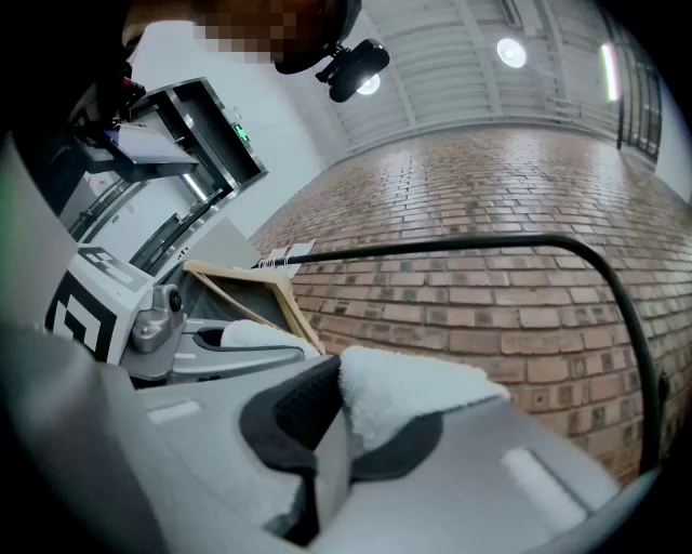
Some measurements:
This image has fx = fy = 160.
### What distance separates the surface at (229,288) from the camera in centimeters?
The surface at (229,288) lies at roughly 42.7 centimetres from the camera.

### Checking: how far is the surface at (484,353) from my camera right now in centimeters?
From the look of it, the surface at (484,353) is 30.3 centimetres from the camera.

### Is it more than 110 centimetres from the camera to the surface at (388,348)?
No

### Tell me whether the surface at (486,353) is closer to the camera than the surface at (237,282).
Yes

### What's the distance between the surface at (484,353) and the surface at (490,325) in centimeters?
Between the surface at (484,353) and the surface at (490,325), the distance is 7.9 centimetres.

